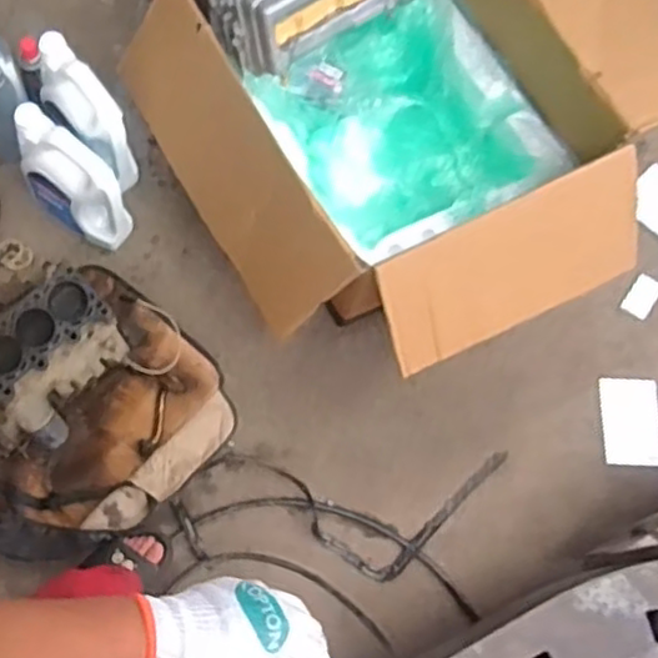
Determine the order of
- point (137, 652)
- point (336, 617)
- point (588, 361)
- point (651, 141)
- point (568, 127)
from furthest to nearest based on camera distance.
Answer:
point (651, 141) > point (588, 361) > point (568, 127) > point (336, 617) > point (137, 652)

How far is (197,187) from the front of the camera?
1512mm

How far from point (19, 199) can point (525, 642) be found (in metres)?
1.274

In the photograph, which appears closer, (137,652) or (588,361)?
(137,652)

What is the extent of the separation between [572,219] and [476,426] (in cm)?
43.2

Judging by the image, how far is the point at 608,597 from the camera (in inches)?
54.47

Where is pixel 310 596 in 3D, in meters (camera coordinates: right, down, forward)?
(-0.045, 0.490, 1.413)

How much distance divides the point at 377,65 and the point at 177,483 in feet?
3.169

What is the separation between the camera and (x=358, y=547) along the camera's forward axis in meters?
1.506

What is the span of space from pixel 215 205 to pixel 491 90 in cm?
57.9

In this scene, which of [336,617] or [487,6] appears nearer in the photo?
[336,617]

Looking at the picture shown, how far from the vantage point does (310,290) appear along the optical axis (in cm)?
138.3

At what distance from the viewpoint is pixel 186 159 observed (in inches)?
59.56

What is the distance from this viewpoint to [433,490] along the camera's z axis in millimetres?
1569

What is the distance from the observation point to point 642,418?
1.687 m

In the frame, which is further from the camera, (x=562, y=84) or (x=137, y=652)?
(x=562, y=84)

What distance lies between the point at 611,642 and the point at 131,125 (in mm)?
1293

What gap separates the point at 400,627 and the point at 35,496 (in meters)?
0.727

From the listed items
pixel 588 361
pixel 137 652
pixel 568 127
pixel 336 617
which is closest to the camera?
pixel 137 652

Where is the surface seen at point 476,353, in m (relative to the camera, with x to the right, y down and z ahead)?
(0.271, 0.056, 1.652)

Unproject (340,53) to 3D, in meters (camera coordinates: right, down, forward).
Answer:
(0.003, -0.560, 1.662)

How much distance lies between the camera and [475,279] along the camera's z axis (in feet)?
4.713

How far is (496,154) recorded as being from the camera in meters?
1.665
